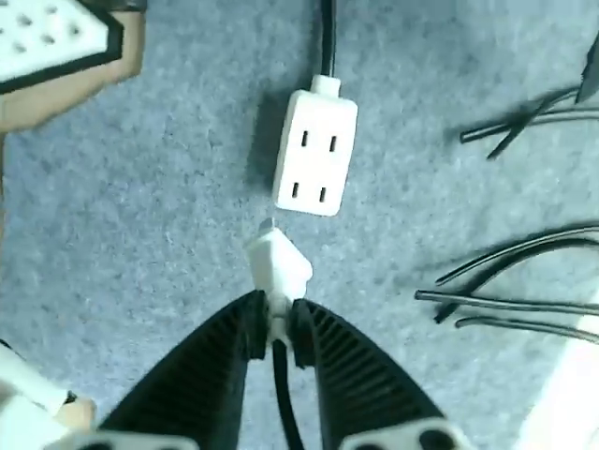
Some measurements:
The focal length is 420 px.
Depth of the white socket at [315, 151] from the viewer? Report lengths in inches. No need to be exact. 7 inches.
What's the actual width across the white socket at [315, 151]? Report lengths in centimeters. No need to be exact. 3 centimeters.
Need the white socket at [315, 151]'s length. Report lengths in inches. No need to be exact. 2 inches.
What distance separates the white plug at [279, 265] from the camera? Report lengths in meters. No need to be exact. 0.14 meters.
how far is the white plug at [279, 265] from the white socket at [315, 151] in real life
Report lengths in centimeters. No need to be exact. 6 centimeters.
